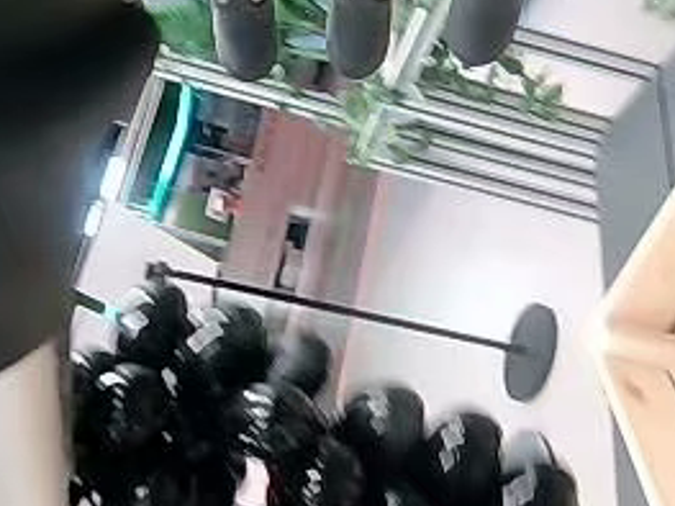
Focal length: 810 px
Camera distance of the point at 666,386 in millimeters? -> 589 millimeters.
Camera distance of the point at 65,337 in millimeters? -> 92 millimeters.
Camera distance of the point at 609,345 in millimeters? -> 613 millimeters.
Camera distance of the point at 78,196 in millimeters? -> 78 millimeters.
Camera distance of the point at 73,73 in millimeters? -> 66 millimeters.
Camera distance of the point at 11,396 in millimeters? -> 88 millimeters.
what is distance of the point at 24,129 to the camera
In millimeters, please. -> 64 millimeters.
